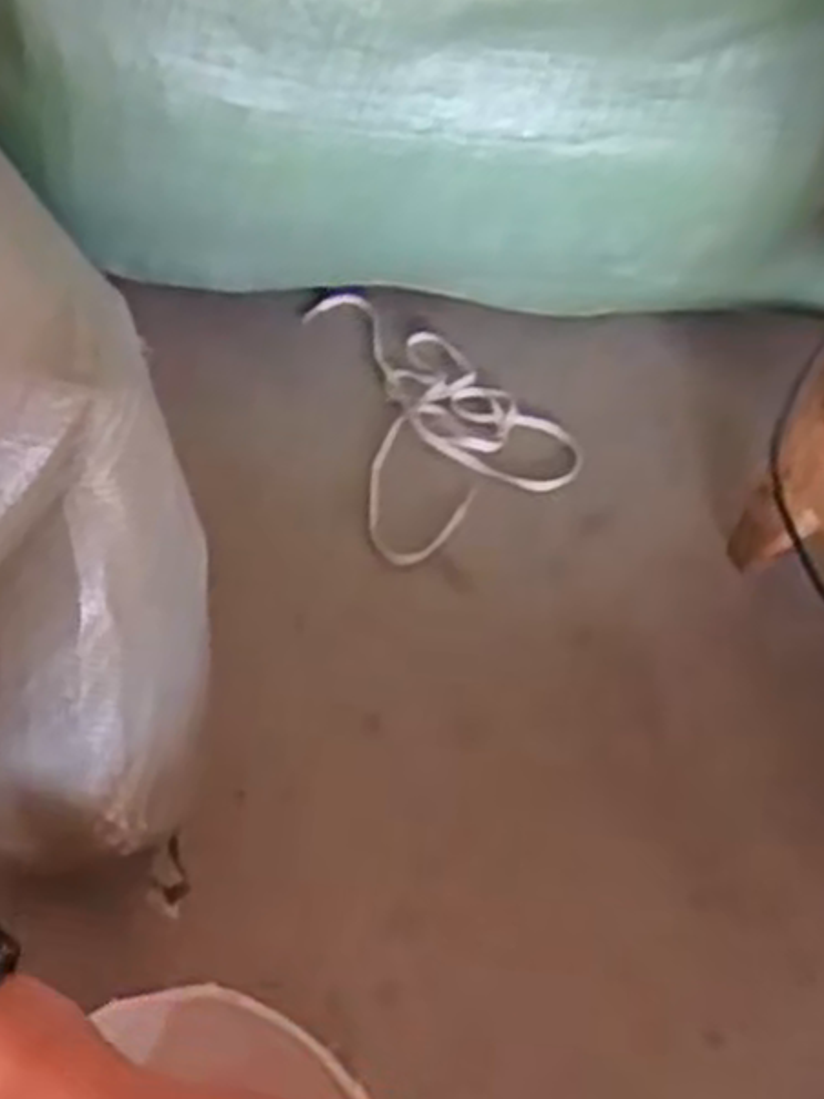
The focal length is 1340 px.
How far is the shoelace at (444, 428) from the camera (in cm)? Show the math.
Endpoints: (336, 291), (417, 567)
Physical size ≈ 22.8 cm
Apparent size = sqrt((417 - 336)^2 + (567 - 291)^2) = 288 px
Distance from the camera = focal length * physical size / apparent size = 1340 * 22.8 / 288 = 106.1 cm
